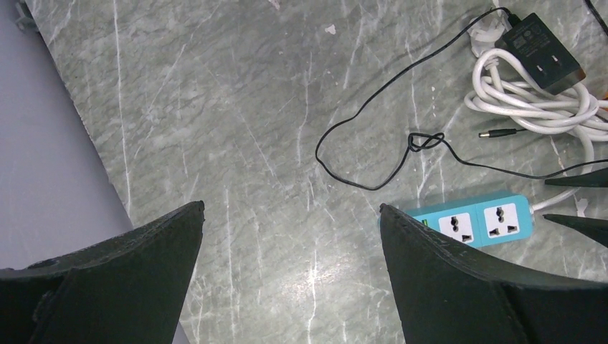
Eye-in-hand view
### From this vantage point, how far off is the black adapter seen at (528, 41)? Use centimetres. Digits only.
30.4

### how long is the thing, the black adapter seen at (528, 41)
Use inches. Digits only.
3.2

